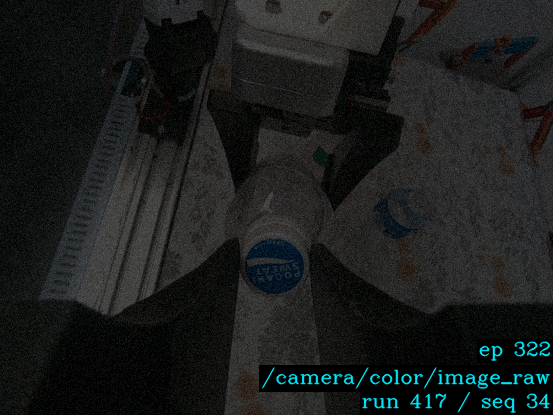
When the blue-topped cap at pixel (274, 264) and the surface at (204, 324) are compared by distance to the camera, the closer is the surface at (204, 324).
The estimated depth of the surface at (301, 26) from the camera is 0.119 m.
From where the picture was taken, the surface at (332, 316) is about 0.090 m away.
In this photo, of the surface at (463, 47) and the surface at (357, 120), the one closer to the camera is the surface at (357, 120).
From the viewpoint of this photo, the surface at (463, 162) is 0.686 m away.
